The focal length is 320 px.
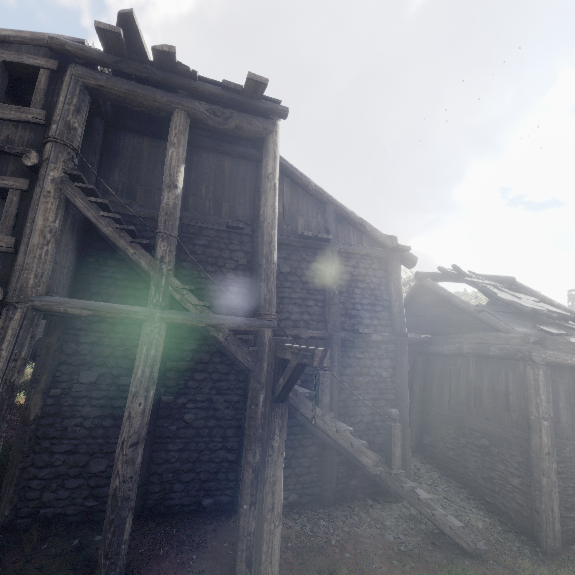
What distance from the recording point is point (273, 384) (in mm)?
4635

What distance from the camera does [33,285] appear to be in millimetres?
5972

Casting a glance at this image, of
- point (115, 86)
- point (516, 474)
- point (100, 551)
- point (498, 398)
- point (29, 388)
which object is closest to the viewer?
point (100, 551)

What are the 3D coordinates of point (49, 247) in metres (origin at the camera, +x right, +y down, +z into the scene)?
(-4.62, -0.78, 6.22)

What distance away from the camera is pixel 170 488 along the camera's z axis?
8089 mm

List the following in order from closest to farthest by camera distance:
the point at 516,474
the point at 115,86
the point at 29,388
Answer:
the point at 115,86, the point at 29,388, the point at 516,474

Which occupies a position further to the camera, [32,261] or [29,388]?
[29,388]

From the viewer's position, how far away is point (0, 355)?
18.4 feet

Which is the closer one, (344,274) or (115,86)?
(115,86)

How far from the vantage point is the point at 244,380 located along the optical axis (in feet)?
29.5

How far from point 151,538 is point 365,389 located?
6.57 m

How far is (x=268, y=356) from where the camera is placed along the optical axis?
4895mm

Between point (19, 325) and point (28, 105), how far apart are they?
266 inches

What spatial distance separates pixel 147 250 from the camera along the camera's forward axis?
7204mm

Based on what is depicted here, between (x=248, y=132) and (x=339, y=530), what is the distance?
10.3 metres

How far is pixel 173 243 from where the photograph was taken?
22.7ft

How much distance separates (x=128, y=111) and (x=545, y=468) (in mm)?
15110

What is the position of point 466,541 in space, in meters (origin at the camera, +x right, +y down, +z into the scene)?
(4.30, 6.09, 7.78)

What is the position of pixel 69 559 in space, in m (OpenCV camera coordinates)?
(-4.28, 5.34, 6.39)

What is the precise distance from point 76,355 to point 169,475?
375cm

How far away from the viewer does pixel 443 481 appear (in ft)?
35.8

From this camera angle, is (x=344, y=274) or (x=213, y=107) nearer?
(x=213, y=107)

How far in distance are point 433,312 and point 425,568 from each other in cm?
892
